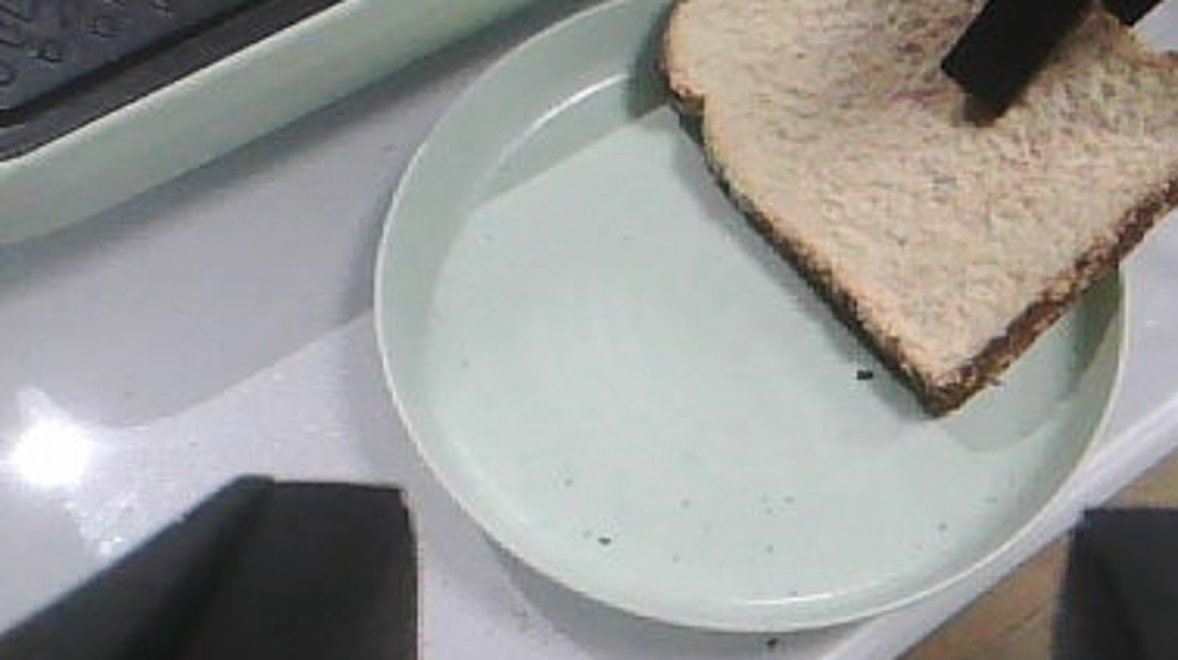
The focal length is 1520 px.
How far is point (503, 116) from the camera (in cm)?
41.0
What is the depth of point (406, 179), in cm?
38.5
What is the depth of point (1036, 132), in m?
0.392
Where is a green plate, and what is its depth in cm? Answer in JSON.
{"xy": [618, 378], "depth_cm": 38.1}
